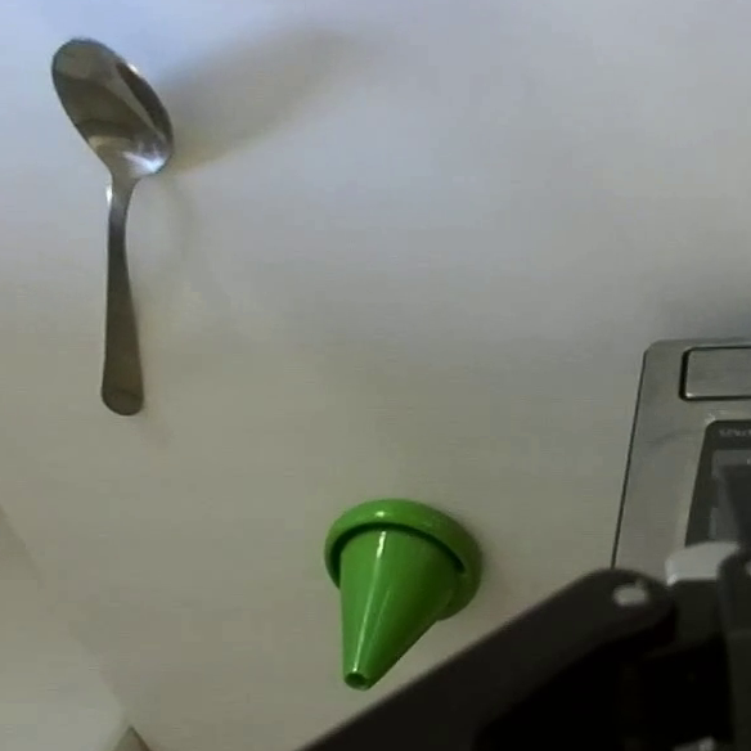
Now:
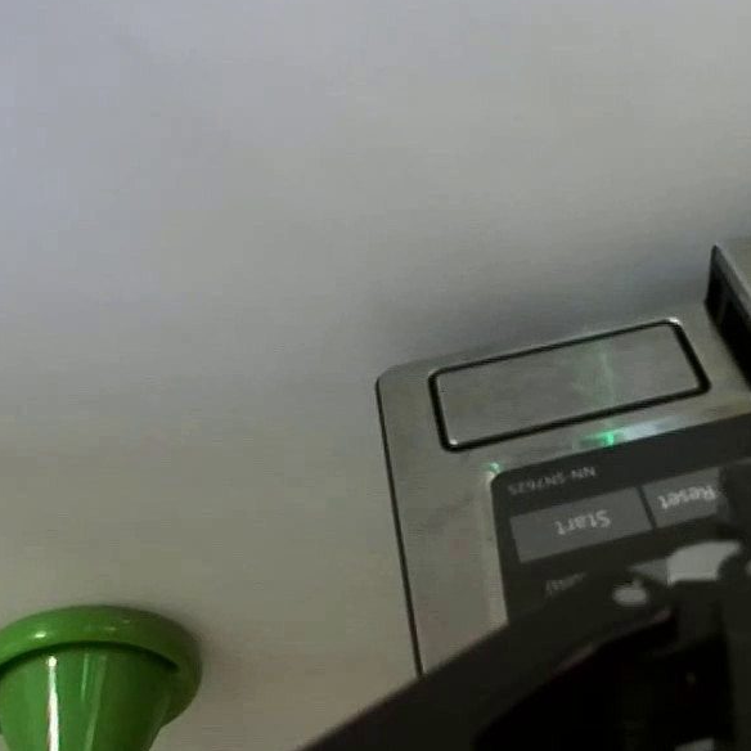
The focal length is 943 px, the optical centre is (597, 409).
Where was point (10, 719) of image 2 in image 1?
[347, 573]
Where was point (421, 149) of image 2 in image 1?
[710, 179]
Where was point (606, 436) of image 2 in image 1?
out of view
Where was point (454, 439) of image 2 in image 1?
[689, 393]
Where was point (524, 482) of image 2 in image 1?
[732, 430]
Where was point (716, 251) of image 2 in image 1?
out of view
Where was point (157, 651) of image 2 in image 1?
[453, 550]
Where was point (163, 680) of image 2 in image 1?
[452, 576]
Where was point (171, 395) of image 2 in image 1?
[503, 343]
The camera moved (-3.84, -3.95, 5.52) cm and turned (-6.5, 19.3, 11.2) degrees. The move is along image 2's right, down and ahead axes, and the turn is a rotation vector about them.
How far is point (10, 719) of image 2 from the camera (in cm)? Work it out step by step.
In image 1: (347, 573)
Lens distortion: small
Without the rotation = (347, 573) rotated by (6.5, -19.3, -11.2) degrees = (2, 567)
Parallax in y = 567 - 719 = -152 px
Pixels from centre = 567 - 409 = 158 px
Depth = (focal length * move down - pixels from centre * move ahead) / parallax = (943 * (-3.95) - 158 * 5.52) / (-152) = (-3724.85 - 872.16) / (-152) = -4597.01 / (-152) = 30.2 cm
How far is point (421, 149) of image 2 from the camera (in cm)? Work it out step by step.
In image 1: (710, 179)
Lens distortion: small
Without the rotation = (710, 179) rotated by (6.5, -19.3, -11.2) degrees = (327, 68)
Parallax in x = 327 - 421 = -94 px
Pixels from centre = 327 - 597 = -270 px
Depth = (focal length * move right - pixels from centre * move ahead) / parallax = (943 * (-3.84) - (-270) * 5.52) / (-94) = (-3621.12 - (-1490.4)) / (-94) = -2130.72 / (-94) = 22.7 cm
